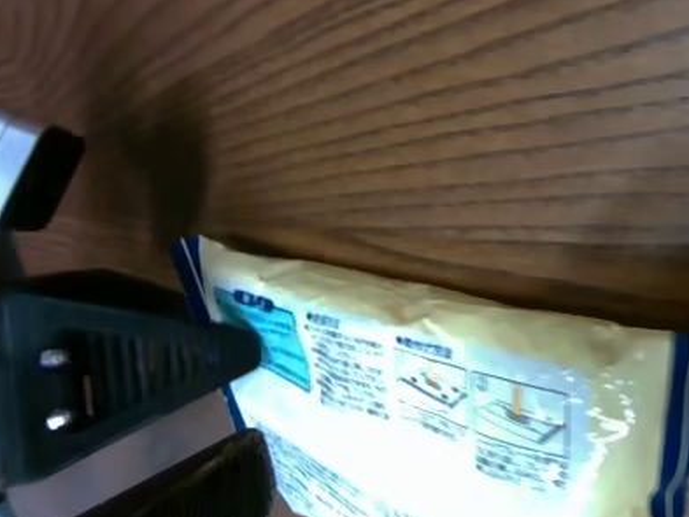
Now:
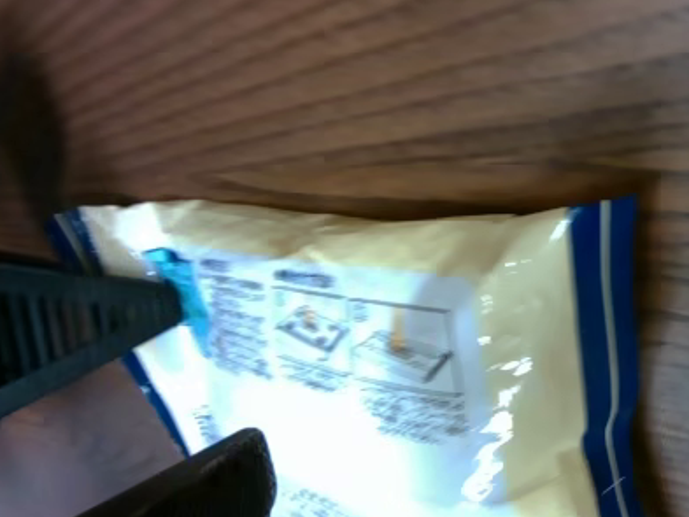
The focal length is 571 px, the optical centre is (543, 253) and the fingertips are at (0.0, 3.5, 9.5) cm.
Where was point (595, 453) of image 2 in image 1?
[657, 508]
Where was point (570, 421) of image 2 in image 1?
[646, 484]
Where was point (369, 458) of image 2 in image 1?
[472, 492]
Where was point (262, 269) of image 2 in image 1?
[379, 331]
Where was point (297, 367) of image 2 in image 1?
[420, 412]
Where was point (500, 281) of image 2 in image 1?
[611, 378]
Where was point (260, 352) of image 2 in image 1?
[378, 396]
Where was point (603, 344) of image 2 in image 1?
[679, 431]
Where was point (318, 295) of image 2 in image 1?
[440, 363]
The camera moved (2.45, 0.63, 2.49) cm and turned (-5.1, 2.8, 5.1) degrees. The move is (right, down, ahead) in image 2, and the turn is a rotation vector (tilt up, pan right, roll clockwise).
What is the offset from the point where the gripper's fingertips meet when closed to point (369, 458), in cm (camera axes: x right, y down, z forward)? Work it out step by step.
In image 1: (472, 492)
Lens distortion: small
Without the rotation = (472, 492) rotated by (5.1, -2.8, -5.1) degrees = (465, 442)
Disparity in x = 465 - 369 = 96 px
Pixels from centre = 465 - 543 = -78 px
Depth = (focal length * move right - pixels from centre * move ahead) / disparity = (571 * 2.45 - (-78) * 2.49) / 96 = (1398.95 - (-194.22)) / 96 = 1593.17 / 96 = 16.6 cm
Right of the camera = (x - centre x) * depth / focal length = (369 - 543) * 16.6 / 571 = -5.1 cm
Down from the camera = (y - centre y) * depth / focal length = (458 - 253) * 16.6 / 571 = 6.0 cm
Offset = (right, down, depth) - fingertips = (-5.1, 6.0, 16.6) - (0.0, 3.5, 9.5) = (-5.1, 2.5, 7.1) cm
Between the fingers? no
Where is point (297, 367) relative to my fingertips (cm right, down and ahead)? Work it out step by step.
In image 1: (420, 412)
Lens distortion: small
Without the rotation = (420, 412) rotated by (5.1, -2.8, -5.1) degrees = (406, 371)
Disparity in x = 406 - 297 = 109 px
Pixels from centre = 406 - 543 = -137 px
Depth = (focal length * move right - pixels from centre * move ahead) / disparity = (571 * 2.45 - (-137) * 2.49) / 109 = (1398.95 - (-341.13)) / 109 = 1740.08 / 109 = 16.0 cm
Right of the camera = (x - centre x) * depth / focal length = (297 - 543) * 16.0 / 571 = -6.9 cm
Down from the camera = (y - centre y) * depth / focal length = (367 - 253) * 16.0 / 571 = 3.2 cm
Offset = (right, down, depth) - fingertips = (-6.9, 3.2, 16.0) - (0.0, 3.5, 9.5) = (-6.9, -0.3, 6.5) cm
Between the fingers? no
